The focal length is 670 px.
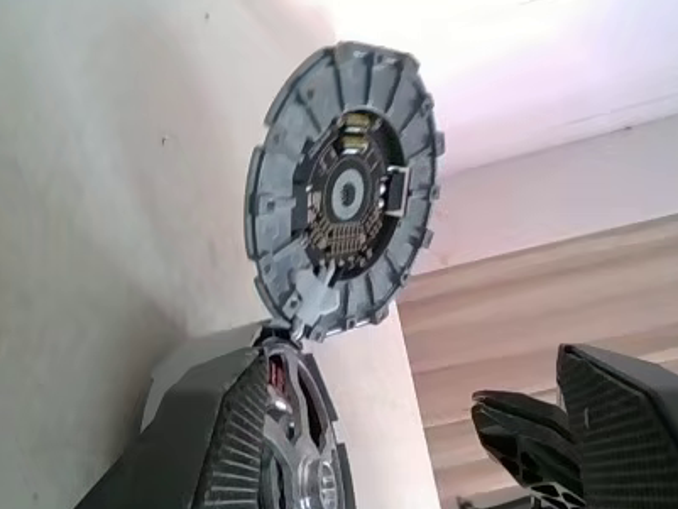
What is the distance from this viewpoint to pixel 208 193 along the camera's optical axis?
21.9 centimetres

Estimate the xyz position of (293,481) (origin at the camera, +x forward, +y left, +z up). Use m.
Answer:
(0.153, 0.011, -0.053)

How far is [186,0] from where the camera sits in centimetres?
24.7

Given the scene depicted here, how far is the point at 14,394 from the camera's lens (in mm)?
110

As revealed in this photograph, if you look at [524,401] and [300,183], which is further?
[524,401]

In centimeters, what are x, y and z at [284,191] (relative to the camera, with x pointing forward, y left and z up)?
(16.5, 1.3, 1.5)

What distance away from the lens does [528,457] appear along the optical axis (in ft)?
0.868

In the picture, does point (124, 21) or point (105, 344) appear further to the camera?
point (124, 21)

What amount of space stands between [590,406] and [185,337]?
0.371 ft

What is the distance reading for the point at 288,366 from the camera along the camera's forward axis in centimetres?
17.1

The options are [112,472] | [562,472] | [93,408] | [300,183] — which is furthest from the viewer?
[562,472]

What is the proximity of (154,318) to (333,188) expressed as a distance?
58mm

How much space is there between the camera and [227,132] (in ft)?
0.828

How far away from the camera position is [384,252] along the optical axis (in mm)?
202

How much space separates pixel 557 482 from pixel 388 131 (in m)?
0.157

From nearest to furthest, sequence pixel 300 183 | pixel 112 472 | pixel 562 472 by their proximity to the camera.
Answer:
pixel 112 472, pixel 300 183, pixel 562 472

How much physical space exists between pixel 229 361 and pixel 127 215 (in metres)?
0.069

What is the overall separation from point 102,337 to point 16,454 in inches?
1.44

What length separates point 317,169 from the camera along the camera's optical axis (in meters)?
0.176

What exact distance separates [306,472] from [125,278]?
64 millimetres

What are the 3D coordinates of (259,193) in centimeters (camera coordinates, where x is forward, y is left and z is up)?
(15.8, 1.8, 1.4)

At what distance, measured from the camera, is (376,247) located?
0.664 ft
